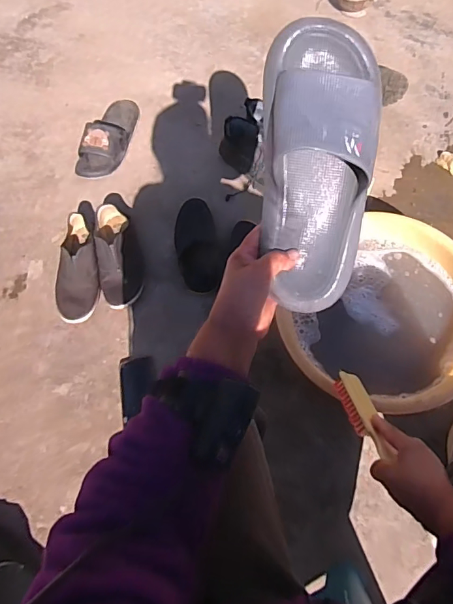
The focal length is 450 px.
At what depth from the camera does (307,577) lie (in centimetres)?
84.0

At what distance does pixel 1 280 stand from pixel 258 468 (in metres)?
0.926

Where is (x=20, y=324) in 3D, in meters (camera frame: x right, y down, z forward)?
(-0.491, 0.043, 1.152)

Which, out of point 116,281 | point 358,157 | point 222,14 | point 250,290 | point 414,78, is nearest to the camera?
point 358,157

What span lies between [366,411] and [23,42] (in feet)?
5.767

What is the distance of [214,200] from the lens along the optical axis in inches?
47.65

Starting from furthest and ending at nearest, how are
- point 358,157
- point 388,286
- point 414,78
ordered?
point 414,78 → point 388,286 → point 358,157

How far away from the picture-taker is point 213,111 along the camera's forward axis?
52.59 inches

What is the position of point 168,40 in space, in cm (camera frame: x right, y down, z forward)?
(-20.6, -92.8, 150.7)

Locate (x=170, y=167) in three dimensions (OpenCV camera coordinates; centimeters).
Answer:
(-15.9, -38.6, 125.8)

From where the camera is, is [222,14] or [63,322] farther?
[222,14]

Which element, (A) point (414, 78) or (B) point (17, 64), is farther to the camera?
(B) point (17, 64)

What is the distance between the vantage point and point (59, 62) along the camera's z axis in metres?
1.544

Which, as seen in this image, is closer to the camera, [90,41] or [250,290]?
[250,290]

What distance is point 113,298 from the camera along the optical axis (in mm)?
1122

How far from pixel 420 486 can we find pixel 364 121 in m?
0.379

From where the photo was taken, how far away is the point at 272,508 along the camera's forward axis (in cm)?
54.8

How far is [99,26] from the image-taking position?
1.597 meters

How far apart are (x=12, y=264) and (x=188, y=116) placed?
0.646 meters

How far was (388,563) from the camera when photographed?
866mm

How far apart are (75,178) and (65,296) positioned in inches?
16.30

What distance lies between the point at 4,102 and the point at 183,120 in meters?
0.615

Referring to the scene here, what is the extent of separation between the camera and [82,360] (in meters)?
1.105
